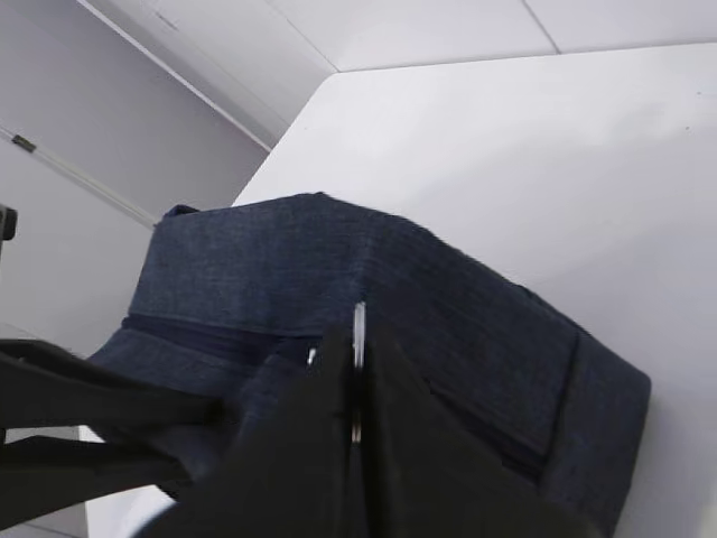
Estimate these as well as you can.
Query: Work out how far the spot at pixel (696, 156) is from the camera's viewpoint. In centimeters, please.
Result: 31.5 centimeters
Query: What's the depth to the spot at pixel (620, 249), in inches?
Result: 12.4 inches
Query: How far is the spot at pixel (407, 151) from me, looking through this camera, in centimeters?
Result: 56.2 centimeters
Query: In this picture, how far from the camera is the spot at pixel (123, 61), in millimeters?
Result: 1278 millimeters
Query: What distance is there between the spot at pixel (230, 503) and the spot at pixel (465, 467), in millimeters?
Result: 29 millimeters
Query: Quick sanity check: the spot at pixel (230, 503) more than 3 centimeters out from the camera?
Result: yes
